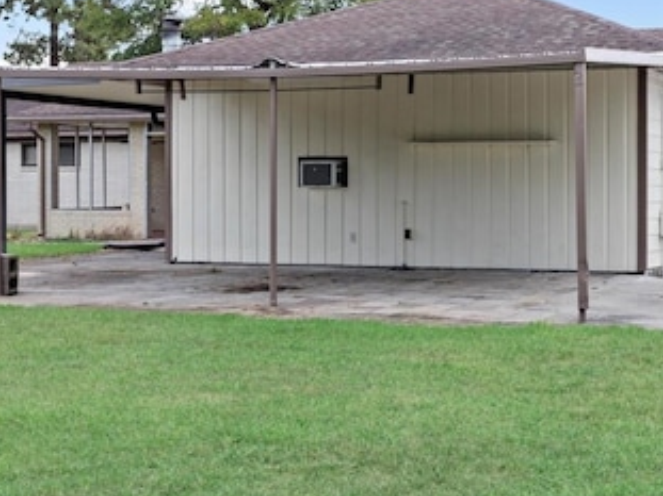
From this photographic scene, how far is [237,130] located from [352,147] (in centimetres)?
149

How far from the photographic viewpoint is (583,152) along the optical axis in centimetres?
870

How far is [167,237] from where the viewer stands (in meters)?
14.7

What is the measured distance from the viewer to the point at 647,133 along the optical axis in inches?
467

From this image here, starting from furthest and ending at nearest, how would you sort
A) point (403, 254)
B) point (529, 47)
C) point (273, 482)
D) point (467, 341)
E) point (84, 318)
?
point (403, 254) → point (529, 47) → point (84, 318) → point (467, 341) → point (273, 482)

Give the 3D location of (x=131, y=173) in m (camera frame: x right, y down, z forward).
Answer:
(-3.41, -1.28, 20.61)

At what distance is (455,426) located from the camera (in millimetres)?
5181

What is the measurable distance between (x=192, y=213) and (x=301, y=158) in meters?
1.60

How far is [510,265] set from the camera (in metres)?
12.8

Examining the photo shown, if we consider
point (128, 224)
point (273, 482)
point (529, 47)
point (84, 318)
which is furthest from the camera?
point (128, 224)

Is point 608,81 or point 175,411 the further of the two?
point 608,81

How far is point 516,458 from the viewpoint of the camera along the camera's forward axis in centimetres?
465

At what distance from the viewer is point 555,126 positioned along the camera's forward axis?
12.4m

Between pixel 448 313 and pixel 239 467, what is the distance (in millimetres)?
4716

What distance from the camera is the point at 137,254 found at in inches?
651

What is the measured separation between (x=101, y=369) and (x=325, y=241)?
7103 millimetres

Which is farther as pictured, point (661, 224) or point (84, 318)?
point (661, 224)

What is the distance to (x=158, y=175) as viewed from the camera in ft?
67.6

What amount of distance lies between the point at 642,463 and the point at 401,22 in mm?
9574

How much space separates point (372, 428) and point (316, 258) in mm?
8750

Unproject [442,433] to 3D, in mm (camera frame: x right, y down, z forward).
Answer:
(475, 793, 5069)

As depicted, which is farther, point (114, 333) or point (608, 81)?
point (608, 81)

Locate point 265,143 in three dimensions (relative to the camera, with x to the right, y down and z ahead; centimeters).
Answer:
(-77, -123, 1401)
